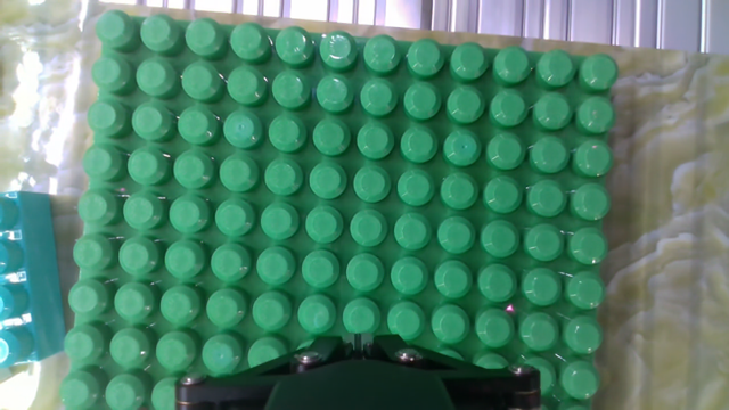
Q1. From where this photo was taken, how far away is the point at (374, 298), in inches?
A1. 14.7 in, roughly.

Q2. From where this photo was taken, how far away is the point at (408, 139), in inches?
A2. 14.6 in, roughly.

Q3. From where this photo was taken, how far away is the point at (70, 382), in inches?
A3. 14.0 in, roughly.

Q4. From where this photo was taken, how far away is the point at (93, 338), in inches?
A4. 14.2 in, roughly.

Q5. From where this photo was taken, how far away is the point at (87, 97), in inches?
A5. 16.8 in, roughly.

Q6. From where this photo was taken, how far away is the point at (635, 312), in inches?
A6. 17.1 in, roughly.

